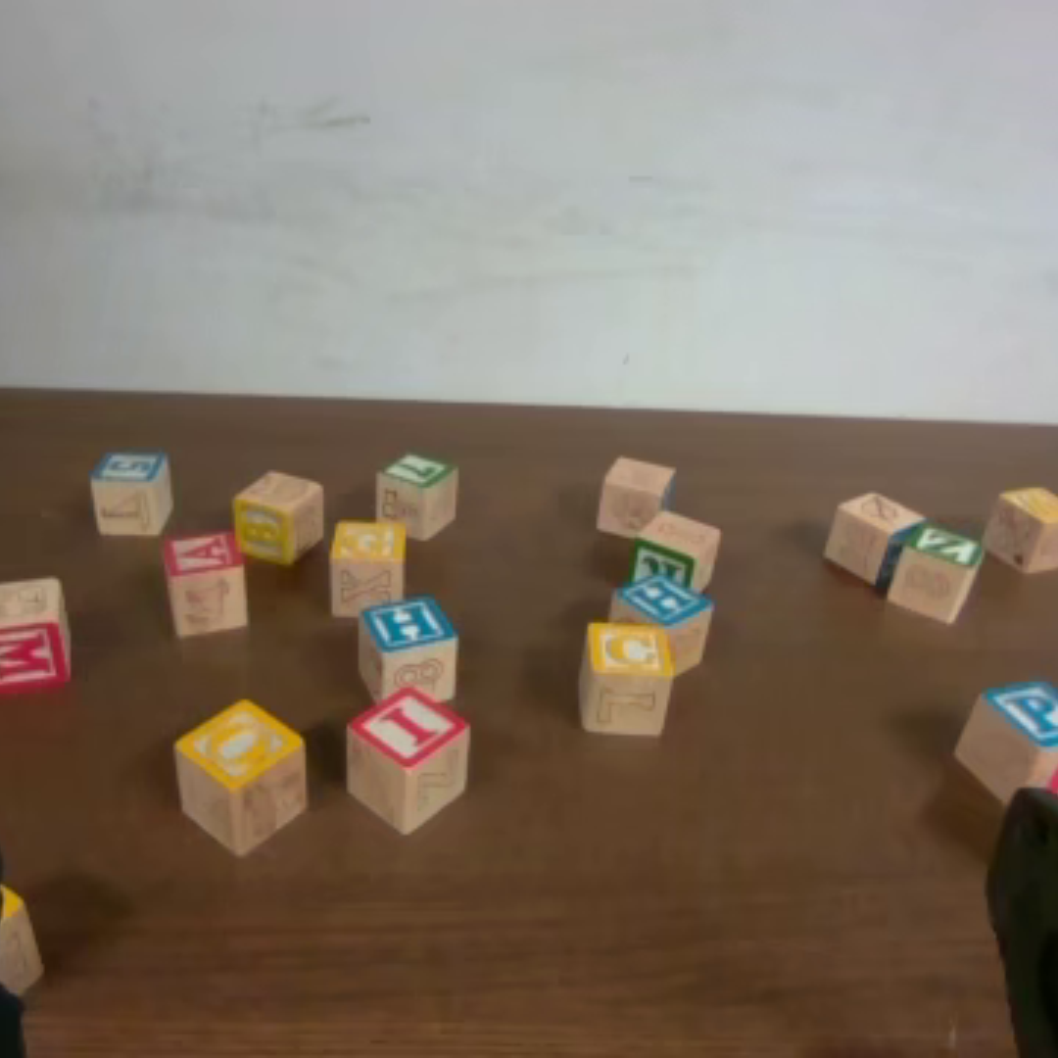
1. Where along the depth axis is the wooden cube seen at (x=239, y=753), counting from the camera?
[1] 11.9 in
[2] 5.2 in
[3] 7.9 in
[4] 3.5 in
1
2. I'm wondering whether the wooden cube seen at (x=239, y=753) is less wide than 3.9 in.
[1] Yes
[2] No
1
